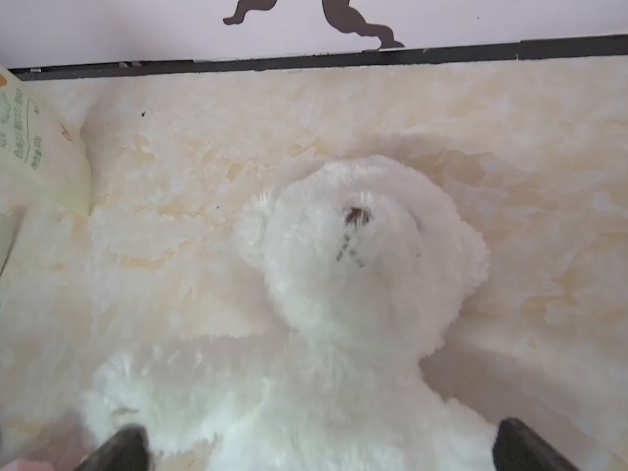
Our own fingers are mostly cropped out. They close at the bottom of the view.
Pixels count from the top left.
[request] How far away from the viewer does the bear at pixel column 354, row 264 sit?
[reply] 16.0 cm
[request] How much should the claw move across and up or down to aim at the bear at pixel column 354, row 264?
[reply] right by 1.8 cm, then up by 0.5 cm
